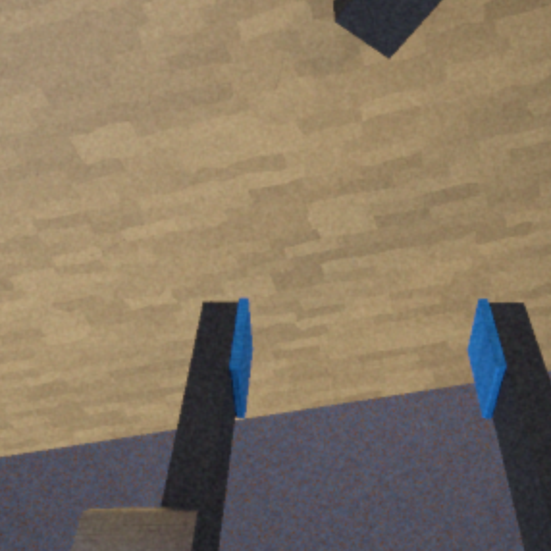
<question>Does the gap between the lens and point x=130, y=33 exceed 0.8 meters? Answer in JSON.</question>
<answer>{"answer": false}</answer>
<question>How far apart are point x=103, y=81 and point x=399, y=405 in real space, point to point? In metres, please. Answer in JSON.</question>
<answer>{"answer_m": 2.156}</answer>
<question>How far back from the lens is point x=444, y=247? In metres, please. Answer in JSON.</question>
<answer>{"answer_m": 0.451}</answer>
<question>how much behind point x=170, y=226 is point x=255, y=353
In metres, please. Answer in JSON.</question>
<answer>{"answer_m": 0.105}</answer>
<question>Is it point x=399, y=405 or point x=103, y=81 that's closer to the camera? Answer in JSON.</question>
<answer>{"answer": "point x=103, y=81"}</answer>
